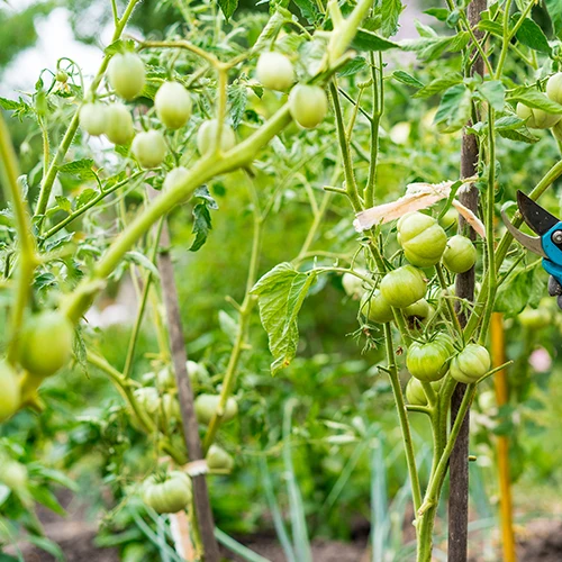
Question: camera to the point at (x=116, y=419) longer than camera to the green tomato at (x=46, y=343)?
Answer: yes

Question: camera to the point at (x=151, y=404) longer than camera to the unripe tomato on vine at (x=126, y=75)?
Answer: yes

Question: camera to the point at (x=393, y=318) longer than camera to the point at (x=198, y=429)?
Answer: no

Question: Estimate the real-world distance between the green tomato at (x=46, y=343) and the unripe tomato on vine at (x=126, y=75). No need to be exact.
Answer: 1 foot

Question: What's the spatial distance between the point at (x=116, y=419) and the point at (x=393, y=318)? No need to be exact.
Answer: 2 feet

